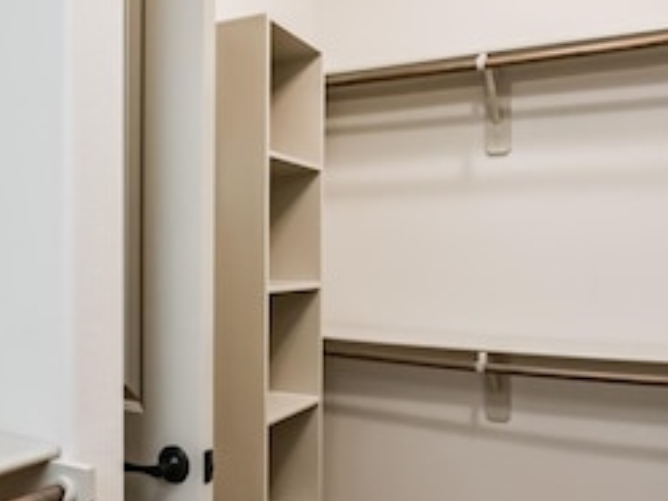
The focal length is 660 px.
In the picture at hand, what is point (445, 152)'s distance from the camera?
248 centimetres

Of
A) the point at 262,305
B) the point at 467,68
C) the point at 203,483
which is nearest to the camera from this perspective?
the point at 203,483

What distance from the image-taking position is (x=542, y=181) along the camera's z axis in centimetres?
235

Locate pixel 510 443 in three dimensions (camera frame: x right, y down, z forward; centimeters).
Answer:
(61, 68, 239)

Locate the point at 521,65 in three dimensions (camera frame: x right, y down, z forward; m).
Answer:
(0.62, -0.63, 2.26)

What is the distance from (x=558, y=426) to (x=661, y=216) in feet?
2.57

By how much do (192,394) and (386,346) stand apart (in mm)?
1238

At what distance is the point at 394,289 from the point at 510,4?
113 cm

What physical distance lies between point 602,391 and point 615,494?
13.3 inches

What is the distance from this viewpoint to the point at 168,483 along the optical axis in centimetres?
118

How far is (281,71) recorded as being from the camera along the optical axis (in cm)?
219

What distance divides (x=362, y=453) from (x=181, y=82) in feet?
6.01

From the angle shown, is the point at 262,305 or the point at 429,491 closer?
the point at 262,305

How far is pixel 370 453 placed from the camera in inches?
102

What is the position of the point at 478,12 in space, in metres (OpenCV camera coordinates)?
(0.52, -0.88, 2.45)

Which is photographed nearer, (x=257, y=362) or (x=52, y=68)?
(x=52, y=68)

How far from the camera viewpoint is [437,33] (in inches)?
98.9

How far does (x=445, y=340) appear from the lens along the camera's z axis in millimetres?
2266

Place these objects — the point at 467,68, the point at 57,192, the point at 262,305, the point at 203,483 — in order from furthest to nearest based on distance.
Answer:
the point at 467,68 > the point at 262,305 > the point at 203,483 > the point at 57,192

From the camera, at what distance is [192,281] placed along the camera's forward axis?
1185 millimetres

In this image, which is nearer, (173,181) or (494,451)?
(173,181)

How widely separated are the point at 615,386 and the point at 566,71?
1077mm

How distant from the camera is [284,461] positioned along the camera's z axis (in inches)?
86.5
